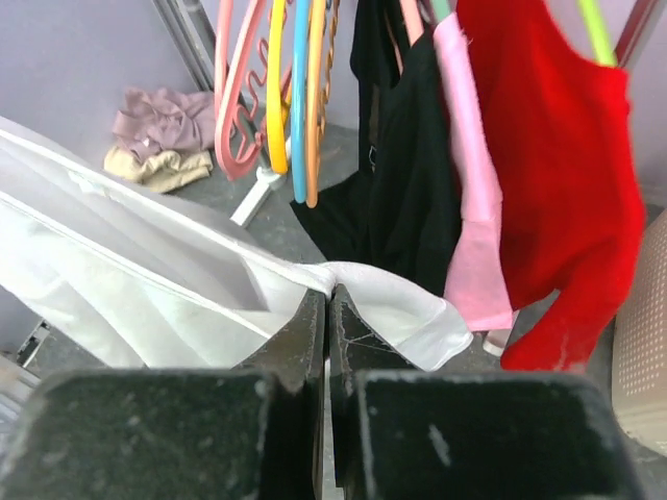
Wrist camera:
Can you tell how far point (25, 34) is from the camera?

25.4 in

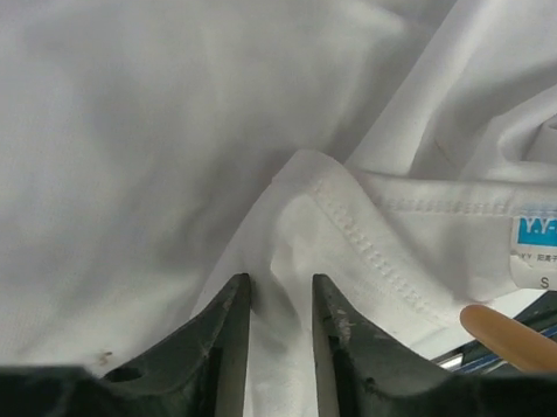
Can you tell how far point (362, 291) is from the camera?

6.1 in

